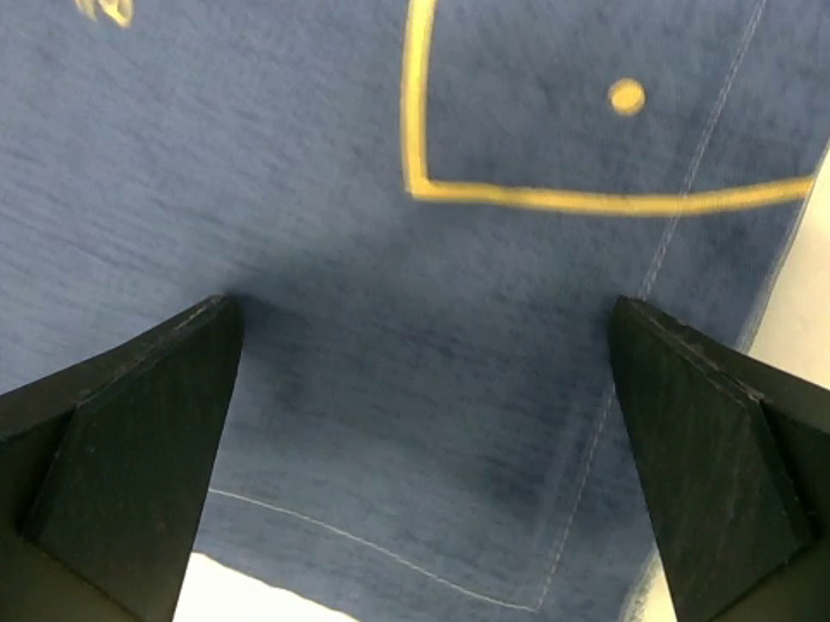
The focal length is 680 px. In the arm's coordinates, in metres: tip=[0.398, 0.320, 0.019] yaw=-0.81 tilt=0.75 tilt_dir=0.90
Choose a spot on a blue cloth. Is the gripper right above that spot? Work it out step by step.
Blue cloth: pixel (424, 469)
Going straight down, the gripper lands at: (422, 309)
Error right in the picture ≈ 0.000 m
Error up in the picture ≈ -0.037 m
Picture right, in the arm's axes = (cos(yaw), sin(yaw)) = (cos(-0.81), sin(-0.81)) = (0.689, -0.724)
Picture up, in the arm's axes = (-sin(yaw), cos(yaw)) = (0.724, 0.689)
Move = error right · picture right + error up · picture up = 0.000 · (0.689, -0.724) + (-0.037) · (0.724, 0.689) = (-0.027, -0.025) m
Goal = tip + move = (0.398, 0.320) + (-0.027, -0.025) = (0.371, 0.295) m
Distance to move = √((-0.027)² + (-0.025)²) = 0.037 m
Lined up (within 0.02 m)? 0.037 ≥ 0.02, so no
